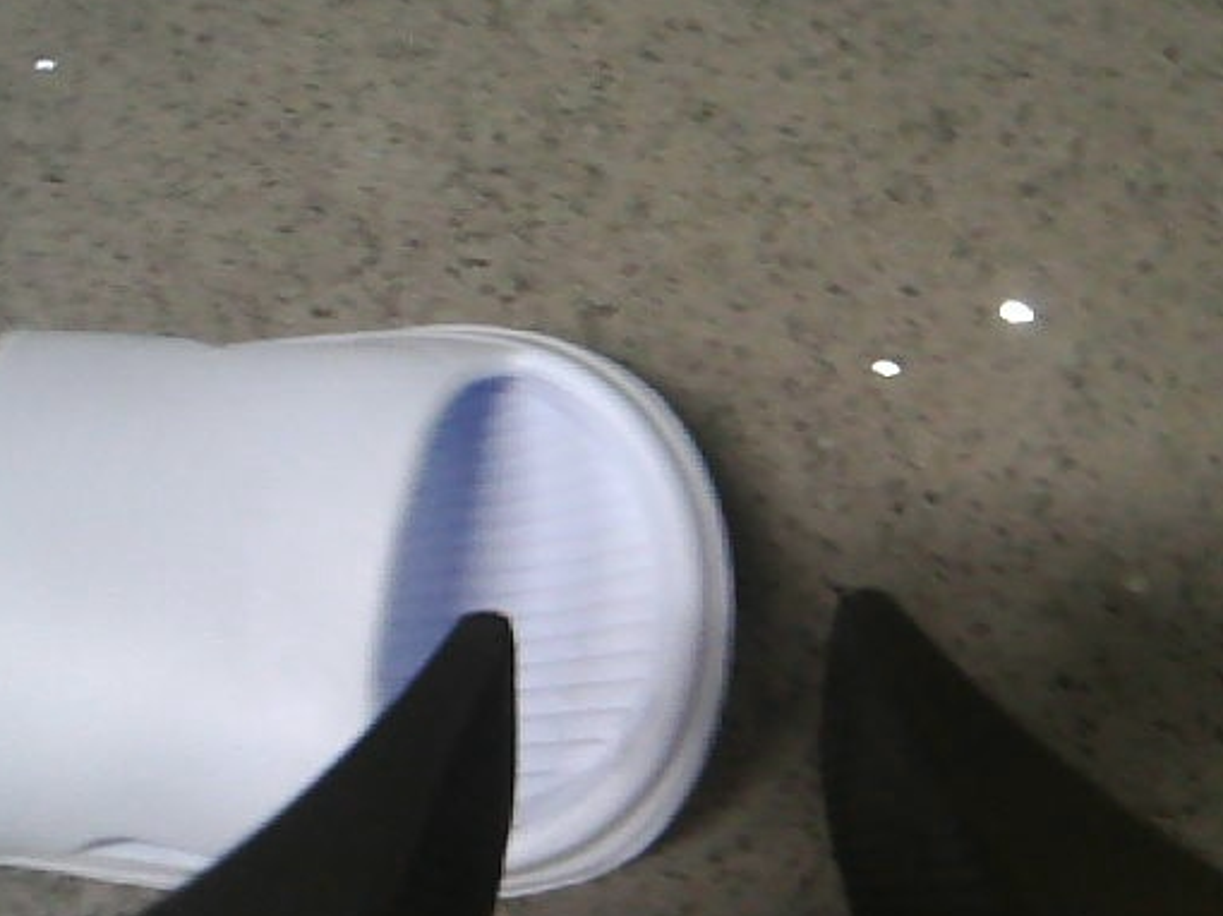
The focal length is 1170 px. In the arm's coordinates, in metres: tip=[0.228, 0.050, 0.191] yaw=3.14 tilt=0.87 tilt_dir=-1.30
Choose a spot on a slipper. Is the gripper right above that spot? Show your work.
Slipper: at (188, 559)
Going straight down, the gripper lands at: (838, 785)
Error right in the image ≈ -0.087 m
Error up in the image ≈ 0.033 m
Image right, in the arm's axes = (cos(yaw), sin(yaw)) = (cos(3.14), sin(3.14)) = (-1.000, 0.002)
Image up, in the arm's axes = (-sin(yaw), cos(yaw)) = (-0.002, -1.000)
Move = error right × image right + error up × image up = -0.087 × (-1.000, 0.002) + 0.033 × (-0.002, -1.000) = (0.087, -0.033) m
Target = tip + move = (0.228, 0.050) + (0.087, -0.033) = (0.315, 0.017) m
Length of the move = √(0.087² + (-0.033)²) = 0.093 m
Lined up (within 0.02 m)? 0.093 ≥ 0.02, so no
